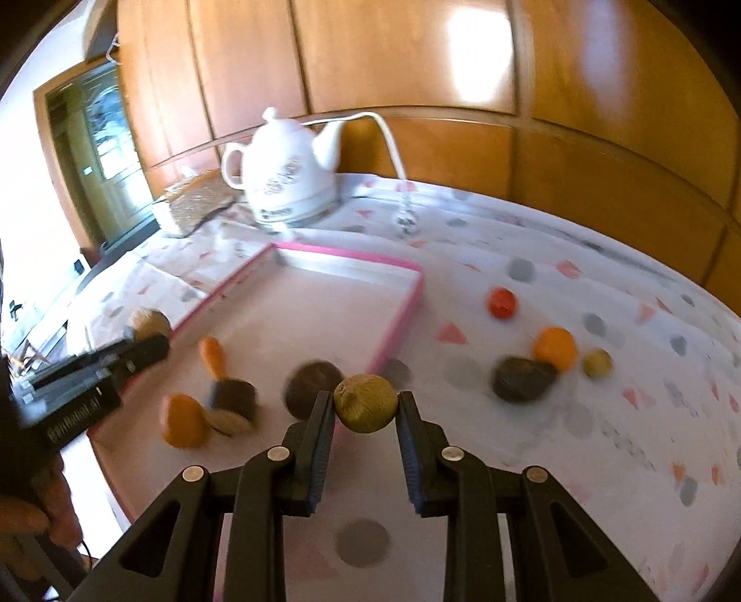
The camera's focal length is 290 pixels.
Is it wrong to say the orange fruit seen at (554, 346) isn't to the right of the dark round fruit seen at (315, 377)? yes
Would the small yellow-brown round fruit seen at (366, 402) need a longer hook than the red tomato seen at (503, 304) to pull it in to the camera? no
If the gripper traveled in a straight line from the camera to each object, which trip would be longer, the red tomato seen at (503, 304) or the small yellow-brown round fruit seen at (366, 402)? the red tomato
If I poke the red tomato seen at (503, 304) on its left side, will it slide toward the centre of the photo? no
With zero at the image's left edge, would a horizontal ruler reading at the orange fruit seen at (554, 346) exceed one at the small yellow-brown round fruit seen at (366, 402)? yes
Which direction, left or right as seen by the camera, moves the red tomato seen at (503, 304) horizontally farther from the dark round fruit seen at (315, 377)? right
